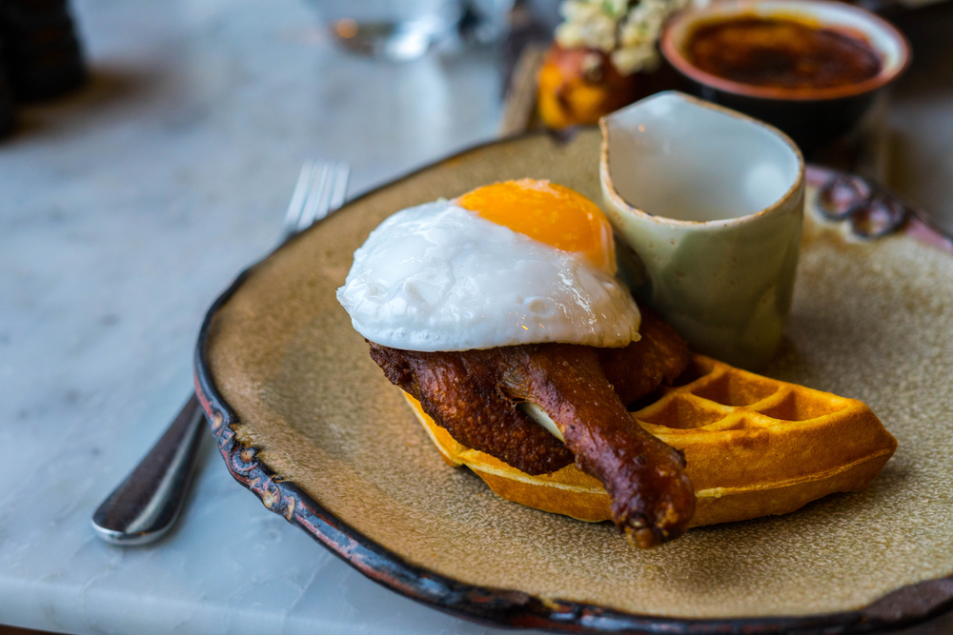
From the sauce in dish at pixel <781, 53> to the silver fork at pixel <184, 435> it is 35 cm.
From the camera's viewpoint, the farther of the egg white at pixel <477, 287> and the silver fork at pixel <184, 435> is the silver fork.
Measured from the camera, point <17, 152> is 62 cm away.
